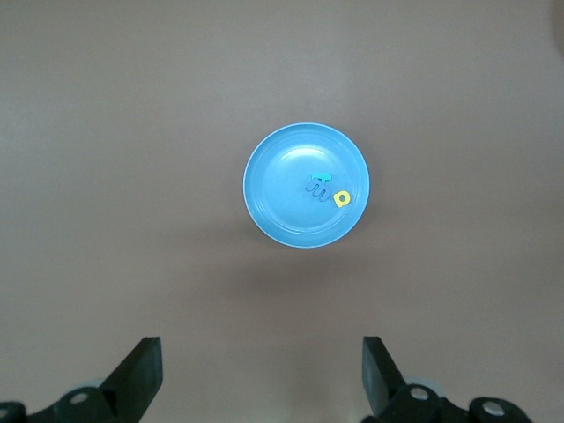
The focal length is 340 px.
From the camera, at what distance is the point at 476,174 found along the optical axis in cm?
55.1

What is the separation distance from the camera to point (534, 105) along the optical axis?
0.529 metres

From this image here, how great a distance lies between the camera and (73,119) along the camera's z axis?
1.768ft

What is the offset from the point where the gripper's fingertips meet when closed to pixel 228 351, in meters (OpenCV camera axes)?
(-0.091, 0.183, 0.451)

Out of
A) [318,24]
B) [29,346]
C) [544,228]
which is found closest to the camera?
[318,24]

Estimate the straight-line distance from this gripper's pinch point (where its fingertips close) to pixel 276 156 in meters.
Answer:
0.408

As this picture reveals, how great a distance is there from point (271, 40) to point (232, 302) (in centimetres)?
43.1

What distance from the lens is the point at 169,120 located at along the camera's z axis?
0.538 metres

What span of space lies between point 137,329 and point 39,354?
192 millimetres

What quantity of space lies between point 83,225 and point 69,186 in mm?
68

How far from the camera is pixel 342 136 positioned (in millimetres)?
514

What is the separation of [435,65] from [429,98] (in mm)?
48

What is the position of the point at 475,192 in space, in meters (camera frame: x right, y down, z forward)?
(0.313, -0.037, 0.557)

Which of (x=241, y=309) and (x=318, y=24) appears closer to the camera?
(x=318, y=24)

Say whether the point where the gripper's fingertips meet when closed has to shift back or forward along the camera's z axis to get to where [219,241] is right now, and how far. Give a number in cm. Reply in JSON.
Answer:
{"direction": "forward", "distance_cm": 41.1}

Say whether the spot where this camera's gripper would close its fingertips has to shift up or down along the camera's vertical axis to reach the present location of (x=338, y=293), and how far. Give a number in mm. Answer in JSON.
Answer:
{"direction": "down", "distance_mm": 74}

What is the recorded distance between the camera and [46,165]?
553mm

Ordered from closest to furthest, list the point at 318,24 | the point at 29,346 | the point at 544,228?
the point at 318,24 → the point at 544,228 → the point at 29,346

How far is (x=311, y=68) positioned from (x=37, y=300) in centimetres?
61.3

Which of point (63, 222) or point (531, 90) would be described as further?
point (63, 222)

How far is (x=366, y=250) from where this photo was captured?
577mm

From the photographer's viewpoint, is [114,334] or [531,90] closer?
[531,90]

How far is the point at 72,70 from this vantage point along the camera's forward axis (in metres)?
0.525

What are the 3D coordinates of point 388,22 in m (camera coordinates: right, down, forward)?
(0.155, -0.290, 0.509)

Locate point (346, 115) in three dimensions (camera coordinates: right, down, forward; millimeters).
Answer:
(97, -157, 535)

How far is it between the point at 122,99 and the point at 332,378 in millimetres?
598

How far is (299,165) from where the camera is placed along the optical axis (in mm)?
546
